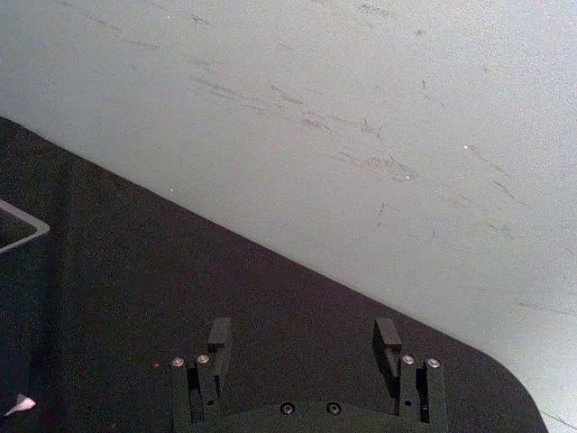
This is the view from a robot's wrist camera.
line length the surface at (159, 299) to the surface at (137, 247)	0.07 meters
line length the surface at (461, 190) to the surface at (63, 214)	0.42 meters
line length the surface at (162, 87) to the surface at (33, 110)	0.21 meters
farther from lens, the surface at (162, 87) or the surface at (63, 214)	the surface at (162, 87)
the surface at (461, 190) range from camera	0.37 meters
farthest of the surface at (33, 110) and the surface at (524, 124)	the surface at (33, 110)
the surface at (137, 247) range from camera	0.37 meters
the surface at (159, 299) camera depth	0.32 meters
